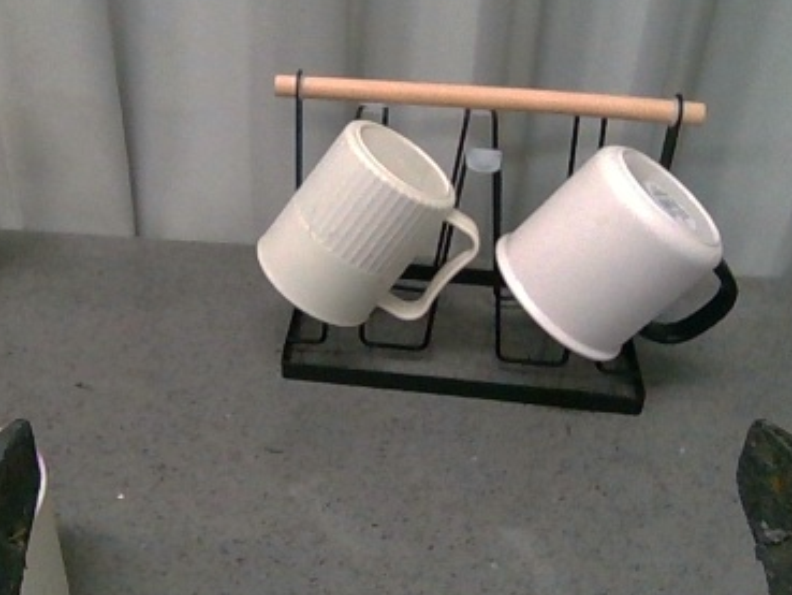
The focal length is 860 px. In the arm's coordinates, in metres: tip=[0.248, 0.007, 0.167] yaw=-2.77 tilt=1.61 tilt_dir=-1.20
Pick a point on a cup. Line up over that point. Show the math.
Cup: pixel (374, 202)
Where the gripper would land: below the image
Error right in the image ≈ 0.027 m
Error up in the image ≈ 0.337 m
Image right, in the arm's axes = (cos(yaw), sin(yaw)) = (cos(-2.77), sin(-2.77)) = (-0.932, -0.363)
Image up, in the arm's axes = (-sin(yaw), cos(yaw)) = (0.363, -0.932)
Move = error right × image right + error up × image up = 0.027 × (-0.932, -0.363) + 0.337 × (0.363, -0.932) = (0.097, -0.324) m
Target = tip + move = (0.248, 0.007) + (0.097, -0.324) = (0.345, -0.317) m
Distance to move = √(0.097² + (-0.324)²) = 0.338 m
Lined up already (within 0.02 m)? 0.338 ≥ 0.02, so no
